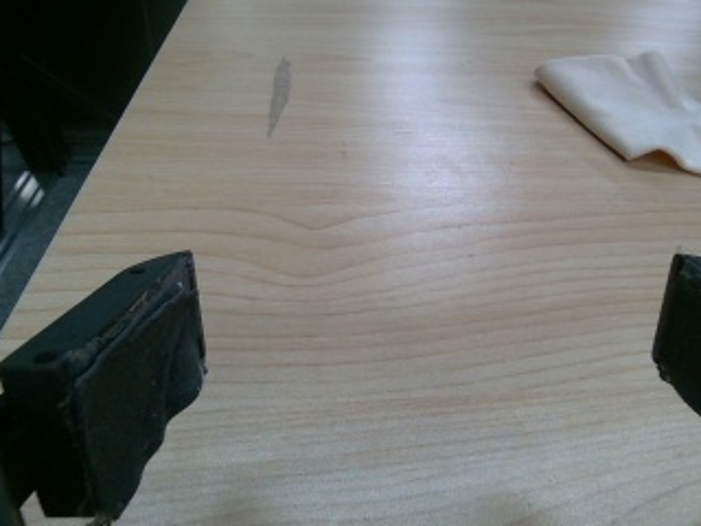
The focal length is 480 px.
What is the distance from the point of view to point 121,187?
194mm

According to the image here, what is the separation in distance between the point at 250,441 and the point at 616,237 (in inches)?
6.13

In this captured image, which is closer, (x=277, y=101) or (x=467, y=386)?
(x=467, y=386)

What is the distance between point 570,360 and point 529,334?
0.01 meters

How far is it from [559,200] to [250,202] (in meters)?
0.13

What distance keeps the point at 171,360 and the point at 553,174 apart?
189 millimetres

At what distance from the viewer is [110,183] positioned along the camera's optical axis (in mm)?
196

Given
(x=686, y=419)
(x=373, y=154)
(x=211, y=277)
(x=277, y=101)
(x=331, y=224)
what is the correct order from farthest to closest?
(x=277, y=101) → (x=373, y=154) → (x=331, y=224) → (x=211, y=277) → (x=686, y=419)

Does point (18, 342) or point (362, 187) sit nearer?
point (18, 342)

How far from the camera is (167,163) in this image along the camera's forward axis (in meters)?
0.21

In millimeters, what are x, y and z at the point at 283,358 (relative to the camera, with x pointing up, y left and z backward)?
(-28, 19, -141)

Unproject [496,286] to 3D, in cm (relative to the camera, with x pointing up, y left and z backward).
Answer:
(-0.8, -5.1, -16.3)

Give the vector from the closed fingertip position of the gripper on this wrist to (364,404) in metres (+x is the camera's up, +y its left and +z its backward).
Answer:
(-0.031, 0.012, -0.018)

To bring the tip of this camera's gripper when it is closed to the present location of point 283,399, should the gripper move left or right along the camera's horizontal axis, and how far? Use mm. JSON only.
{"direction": "left", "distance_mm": 35}

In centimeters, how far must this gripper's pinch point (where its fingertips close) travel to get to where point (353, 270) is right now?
5.6

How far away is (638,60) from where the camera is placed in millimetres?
256

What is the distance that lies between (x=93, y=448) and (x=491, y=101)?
25.6 centimetres

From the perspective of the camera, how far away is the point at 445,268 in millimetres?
168

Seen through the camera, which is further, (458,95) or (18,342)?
(458,95)

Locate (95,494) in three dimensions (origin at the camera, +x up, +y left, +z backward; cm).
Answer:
(-3.0, 3.3, -6.3)

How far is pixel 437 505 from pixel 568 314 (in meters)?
0.08

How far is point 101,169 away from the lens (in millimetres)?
202

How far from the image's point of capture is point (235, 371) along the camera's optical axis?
5.39 inches

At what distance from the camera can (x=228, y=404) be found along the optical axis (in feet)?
0.43

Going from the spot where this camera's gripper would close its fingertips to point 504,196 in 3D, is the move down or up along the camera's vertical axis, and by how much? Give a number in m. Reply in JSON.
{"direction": "up", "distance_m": 0.036}

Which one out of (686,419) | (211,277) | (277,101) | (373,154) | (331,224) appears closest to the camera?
(686,419)

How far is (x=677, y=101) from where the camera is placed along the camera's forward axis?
24.5 cm
